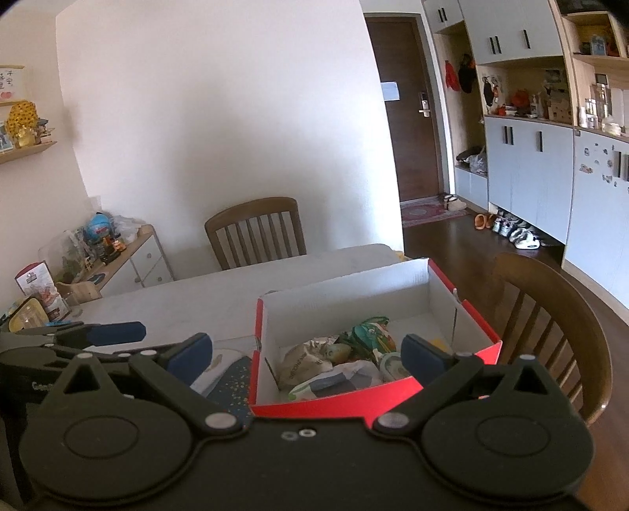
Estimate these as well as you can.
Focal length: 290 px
(1) In this photo, does the spot at pixel column 251, row 70 lie less than 2 meters from the point the shot was taken from?
a) Yes b) No
Solution: a) Yes
(2) In this photo, does the spot at pixel column 399, row 172 lie less than 6 meters from the point the shot was taken from?
a) Yes b) No
Solution: a) Yes
(3) In this photo, does the spot at pixel column 436, row 323 lie less than 0.2 meters from the point the shot was taken from?
a) Yes b) No
Solution: b) No
